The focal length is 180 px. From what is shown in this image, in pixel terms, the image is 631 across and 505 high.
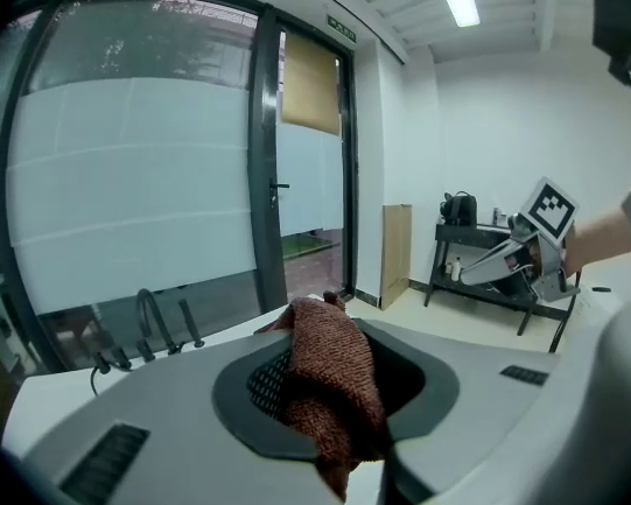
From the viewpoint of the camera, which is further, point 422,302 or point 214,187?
point 422,302

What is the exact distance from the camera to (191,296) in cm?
96.3

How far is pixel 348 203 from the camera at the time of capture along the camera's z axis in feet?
4.996

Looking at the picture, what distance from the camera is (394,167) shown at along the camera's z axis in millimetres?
1355

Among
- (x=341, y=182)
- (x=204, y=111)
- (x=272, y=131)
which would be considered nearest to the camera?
(x=204, y=111)

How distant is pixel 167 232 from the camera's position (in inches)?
31.22

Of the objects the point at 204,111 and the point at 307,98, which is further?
the point at 307,98

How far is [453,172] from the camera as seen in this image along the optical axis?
4.342 ft

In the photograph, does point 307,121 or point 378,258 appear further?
point 378,258

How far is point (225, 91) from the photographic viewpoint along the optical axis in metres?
0.744

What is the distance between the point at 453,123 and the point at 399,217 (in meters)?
1.136

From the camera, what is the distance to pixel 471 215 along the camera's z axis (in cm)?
110.2

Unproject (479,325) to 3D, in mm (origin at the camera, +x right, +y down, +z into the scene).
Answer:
(1429, 685, 1130)

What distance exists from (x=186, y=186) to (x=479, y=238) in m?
1.995

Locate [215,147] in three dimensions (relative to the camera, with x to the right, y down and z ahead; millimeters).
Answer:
(-574, -577, 828)

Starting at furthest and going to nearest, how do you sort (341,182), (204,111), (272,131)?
(341,182) > (272,131) > (204,111)

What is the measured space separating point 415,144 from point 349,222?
109.5 cm

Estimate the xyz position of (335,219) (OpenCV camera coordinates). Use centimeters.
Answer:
(16.9, -28.1, 148.4)

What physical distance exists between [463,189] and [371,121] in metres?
1.097

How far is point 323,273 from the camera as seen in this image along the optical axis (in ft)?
5.189

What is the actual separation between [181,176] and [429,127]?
2096mm

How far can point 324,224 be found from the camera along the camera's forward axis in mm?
1425

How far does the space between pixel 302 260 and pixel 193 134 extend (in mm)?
1102
